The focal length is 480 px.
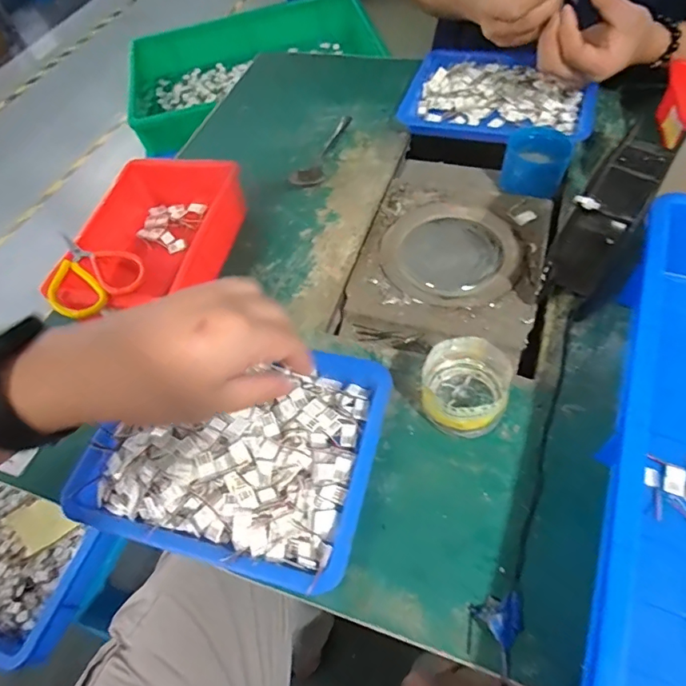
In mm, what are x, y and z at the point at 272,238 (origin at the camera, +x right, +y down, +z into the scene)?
(-75, -111, 509)

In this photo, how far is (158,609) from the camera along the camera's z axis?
1.622 feet

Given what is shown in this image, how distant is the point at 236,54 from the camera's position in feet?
2.969

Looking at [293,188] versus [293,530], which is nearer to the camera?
[293,530]

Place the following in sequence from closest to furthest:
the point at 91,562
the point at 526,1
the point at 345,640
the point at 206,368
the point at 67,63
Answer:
the point at 206,368
the point at 526,1
the point at 91,562
the point at 345,640
the point at 67,63

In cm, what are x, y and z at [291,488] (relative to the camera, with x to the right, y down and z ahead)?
(-3.7, 10.5, 34.4)

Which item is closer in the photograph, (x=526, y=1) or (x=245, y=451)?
(x=245, y=451)

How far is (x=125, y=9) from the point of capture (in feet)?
7.338

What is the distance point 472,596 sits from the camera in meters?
0.310

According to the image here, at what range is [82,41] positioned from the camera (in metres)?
2.175

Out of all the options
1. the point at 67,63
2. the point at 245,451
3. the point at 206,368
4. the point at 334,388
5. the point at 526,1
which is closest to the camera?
the point at 206,368

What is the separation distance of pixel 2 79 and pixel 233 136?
2.118 meters

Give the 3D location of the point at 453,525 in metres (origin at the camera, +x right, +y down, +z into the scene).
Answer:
(0.078, 0.128, 0.334)

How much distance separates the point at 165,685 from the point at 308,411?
12.56 inches

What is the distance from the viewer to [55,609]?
540mm

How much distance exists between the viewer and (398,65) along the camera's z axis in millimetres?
646

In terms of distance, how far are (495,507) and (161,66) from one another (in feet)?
3.061

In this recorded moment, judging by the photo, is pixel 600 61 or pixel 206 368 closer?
pixel 206 368

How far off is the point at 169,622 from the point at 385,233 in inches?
18.01

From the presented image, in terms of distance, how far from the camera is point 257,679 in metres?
0.486

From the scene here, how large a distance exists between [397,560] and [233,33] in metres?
0.952

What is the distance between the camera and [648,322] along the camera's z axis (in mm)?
314

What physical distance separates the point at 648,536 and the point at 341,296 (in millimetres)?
303
